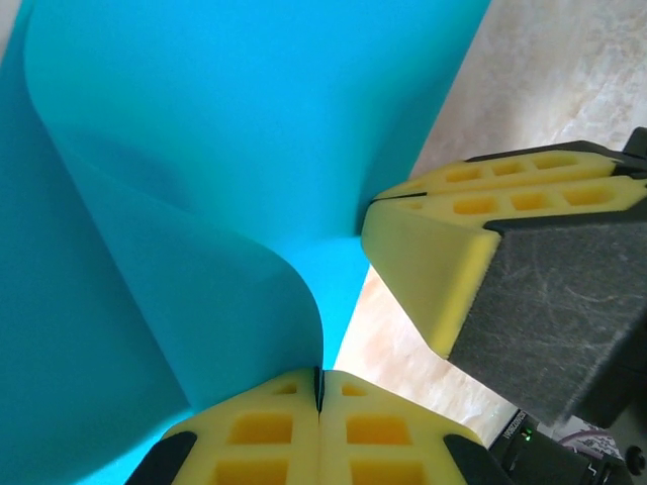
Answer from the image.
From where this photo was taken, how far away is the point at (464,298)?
8.8cm
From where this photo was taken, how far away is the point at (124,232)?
6.9cm
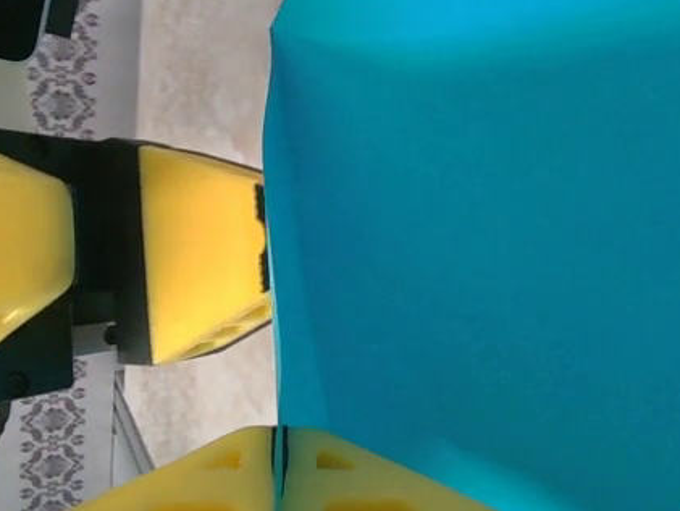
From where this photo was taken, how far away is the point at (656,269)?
14.4cm
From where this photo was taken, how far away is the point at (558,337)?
15.1cm
